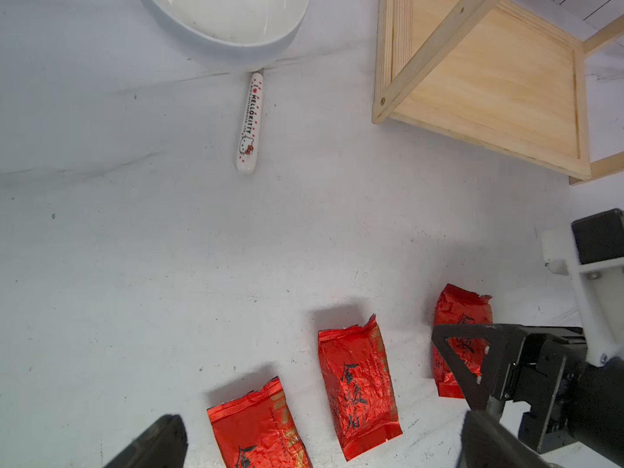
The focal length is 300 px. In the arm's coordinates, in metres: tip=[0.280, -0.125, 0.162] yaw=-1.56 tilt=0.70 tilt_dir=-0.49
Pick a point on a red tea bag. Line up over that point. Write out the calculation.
Red tea bag: at (261, 445)
Spot straight below the gripper: (244, 350)
Gap right in the picture ≈ 0.010 m
Gap up in the picture ≈ -0.060 m
Picture right, in the arm's axes = (cos(yaw), sin(yaw)) = (cos(-1.56), sin(-1.56)) = (0.011, -1.000)
Picture up, in the arm's axes = (-sin(yaw), cos(yaw)) = (1.000, 0.011)
Move = gap right * picture right + gap up * picture up = 0.010 * (0.011, -1.000) + (-0.060) * (1.000, 0.011) = (-0.060, -0.011) m
Goal = tip + move = (0.280, -0.125) + (-0.060, -0.011) = (0.220, -0.136) m
Distance to move = sqrt((-0.060)^2 + (-0.011)^2) = 0.061 m
Lined up to begin with (within 0.02 m)? 0.061 >= 0.02, so no
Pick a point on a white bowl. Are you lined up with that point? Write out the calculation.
White bowl: at (237, 29)
Spot straight below the gripper: (244, 350)
Gap right in the picture ≈ -0.013 m
Gap up in the picture ≈ 0.251 m
Picture right, in the arm's axes = (cos(yaw), sin(yaw)) = (cos(-1.56), sin(-1.56)) = (0.011, -1.000)
Picture up, in the arm's axes = (-sin(yaw), cos(yaw)) = (1.000, 0.011)
Move = gap right * picture right + gap up * picture up = -0.013 * (0.011, -1.000) + 0.251 * (1.000, 0.011) = (0.251, 0.016) m
Goal = tip + move = (0.280, -0.125) + (0.251, 0.016) = (0.531, -0.109) m
Distance to move = sqrt(0.251^2 + 0.016^2) = 0.252 m
Lined up (within 0.02 m)? 0.252 >= 0.02, so no
